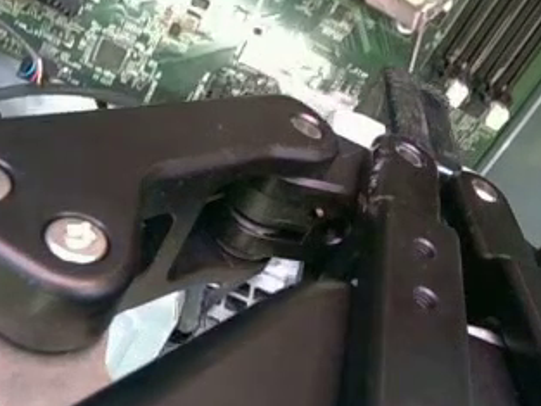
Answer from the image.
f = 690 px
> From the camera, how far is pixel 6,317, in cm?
Around 7.0 centimetres.
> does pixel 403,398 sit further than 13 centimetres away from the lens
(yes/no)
no
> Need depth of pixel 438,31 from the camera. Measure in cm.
The camera is 27.5 centimetres from pixel 438,31.
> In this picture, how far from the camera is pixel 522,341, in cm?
Somewhere near 8.7 centimetres.
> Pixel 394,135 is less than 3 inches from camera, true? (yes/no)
no
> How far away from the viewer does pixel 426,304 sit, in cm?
Pixel 426,304 sits about 8.3 centimetres away.
